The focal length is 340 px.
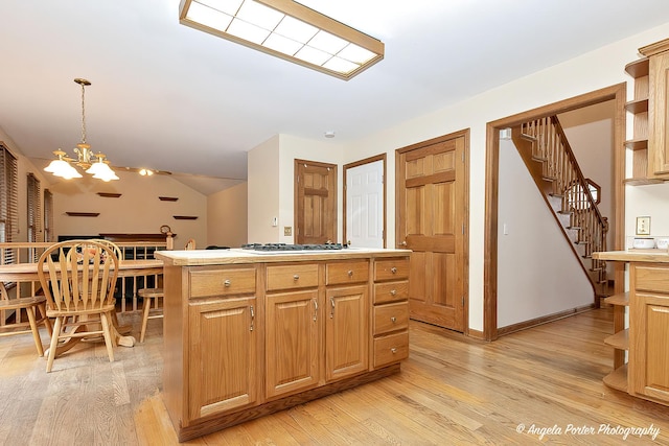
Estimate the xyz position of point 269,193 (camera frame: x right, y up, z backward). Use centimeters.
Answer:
(-92, 41, -486)

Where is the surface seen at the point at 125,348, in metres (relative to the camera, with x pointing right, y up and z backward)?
(-1.83, -1.10, -3.02)

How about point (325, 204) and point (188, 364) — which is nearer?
point (188, 364)

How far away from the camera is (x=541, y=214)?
388 cm

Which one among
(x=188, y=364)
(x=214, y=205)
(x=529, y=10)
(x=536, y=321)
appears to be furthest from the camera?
(x=214, y=205)

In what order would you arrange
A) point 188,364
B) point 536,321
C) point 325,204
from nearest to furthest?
1. point 188,364
2. point 536,321
3. point 325,204

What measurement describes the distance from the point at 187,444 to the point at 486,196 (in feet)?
9.77

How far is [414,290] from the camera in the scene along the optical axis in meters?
4.00

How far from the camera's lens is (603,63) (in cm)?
251

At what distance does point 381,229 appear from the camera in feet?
14.7

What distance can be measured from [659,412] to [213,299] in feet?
8.17

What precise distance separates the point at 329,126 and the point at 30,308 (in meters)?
3.47

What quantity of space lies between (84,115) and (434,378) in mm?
4300

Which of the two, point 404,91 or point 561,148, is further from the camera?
point 561,148

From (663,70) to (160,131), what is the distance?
193 inches

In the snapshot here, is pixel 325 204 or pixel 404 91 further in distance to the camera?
pixel 325 204

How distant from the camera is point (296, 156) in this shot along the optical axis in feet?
15.6

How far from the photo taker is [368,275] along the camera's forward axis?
226 cm

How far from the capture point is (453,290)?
3.57 meters

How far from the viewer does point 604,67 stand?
2502 millimetres

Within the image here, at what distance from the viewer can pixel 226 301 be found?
1.72 m

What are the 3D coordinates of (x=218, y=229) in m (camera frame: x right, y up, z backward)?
(-3.21, -0.17, -9.59)

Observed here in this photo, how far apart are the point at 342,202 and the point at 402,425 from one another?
11.8ft
